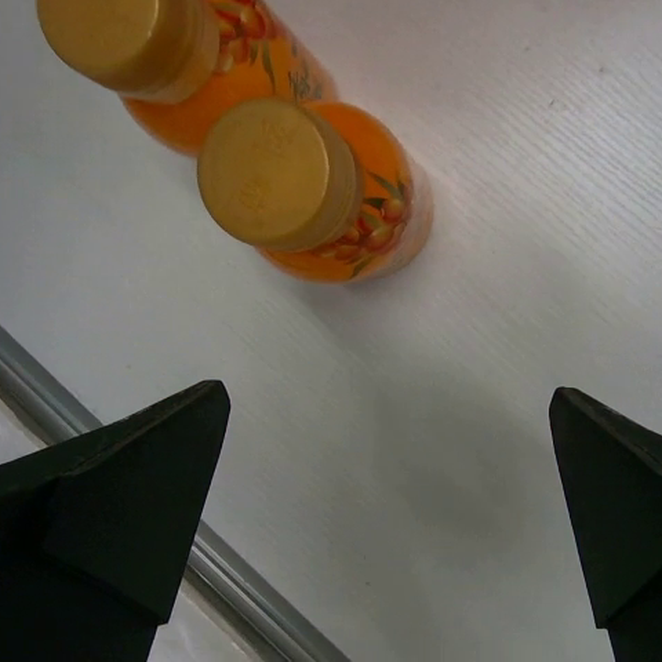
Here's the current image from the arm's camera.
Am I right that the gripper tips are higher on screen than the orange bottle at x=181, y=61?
no
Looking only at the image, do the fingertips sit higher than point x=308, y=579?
yes
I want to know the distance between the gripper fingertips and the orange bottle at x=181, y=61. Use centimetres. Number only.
11.4
